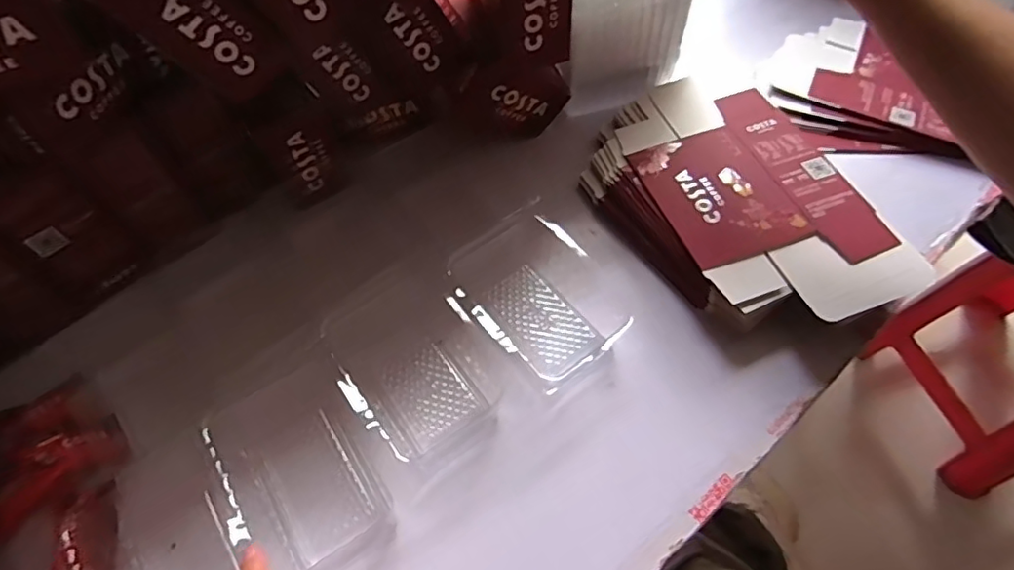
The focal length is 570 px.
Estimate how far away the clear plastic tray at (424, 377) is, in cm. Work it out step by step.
Endpoints: (370, 281), (474, 426)
True size ≈ 12.4 cm
Size in pixels = sqrt((474 - 370)^2 + (426 - 281)^2) = 178 px
Depth = focal length * true size / size in pixels = 570 * 12.4 / 178 = 39.7 cm
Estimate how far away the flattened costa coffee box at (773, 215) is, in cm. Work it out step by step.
Endpoints: (683, 78), (847, 318)
True size ≈ 21.8 cm
Size in pixels = sqrt((847 - 683)^2 + (318 - 78)^2) = 291 px
Depth = focal length * true size / size in pixels = 570 * 21.8 / 291 = 42.7 cm
